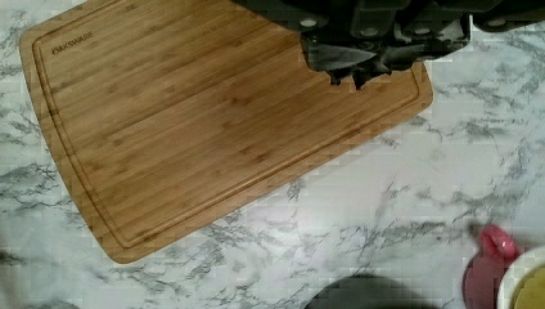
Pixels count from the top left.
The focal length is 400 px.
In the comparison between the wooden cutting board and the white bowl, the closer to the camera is the white bowl.
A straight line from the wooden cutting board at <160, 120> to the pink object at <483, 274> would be thirty-eight centimetres long.
